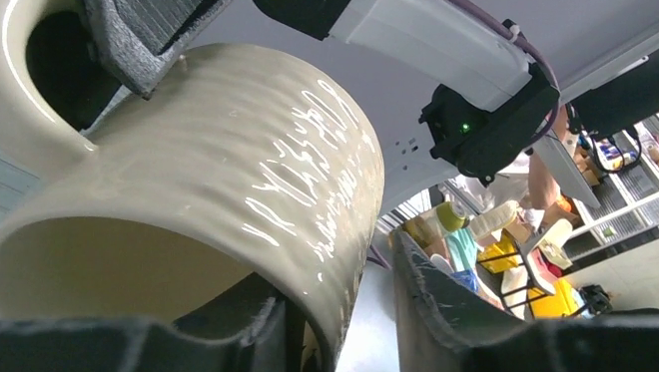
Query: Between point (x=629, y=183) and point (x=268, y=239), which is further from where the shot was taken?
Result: Point (x=629, y=183)
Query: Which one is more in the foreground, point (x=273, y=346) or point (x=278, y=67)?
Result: Point (x=273, y=346)
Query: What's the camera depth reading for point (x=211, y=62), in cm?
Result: 12.6cm
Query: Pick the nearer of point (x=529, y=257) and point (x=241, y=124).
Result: Point (x=241, y=124)
